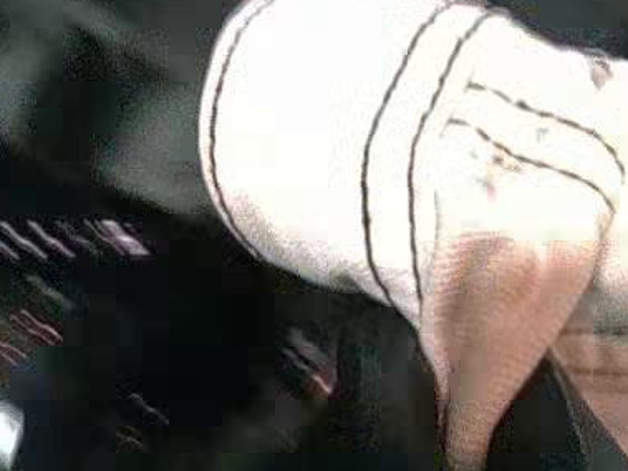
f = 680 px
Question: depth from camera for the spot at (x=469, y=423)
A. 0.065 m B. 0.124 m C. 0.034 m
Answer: A.

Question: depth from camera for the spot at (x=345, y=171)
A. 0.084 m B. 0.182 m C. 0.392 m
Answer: A.

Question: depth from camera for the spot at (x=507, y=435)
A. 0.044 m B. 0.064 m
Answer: B.

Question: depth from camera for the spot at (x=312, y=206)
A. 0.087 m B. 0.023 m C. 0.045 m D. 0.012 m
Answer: A.

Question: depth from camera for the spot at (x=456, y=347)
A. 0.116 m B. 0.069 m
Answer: B.

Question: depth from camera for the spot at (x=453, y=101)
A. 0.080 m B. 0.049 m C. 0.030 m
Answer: A.

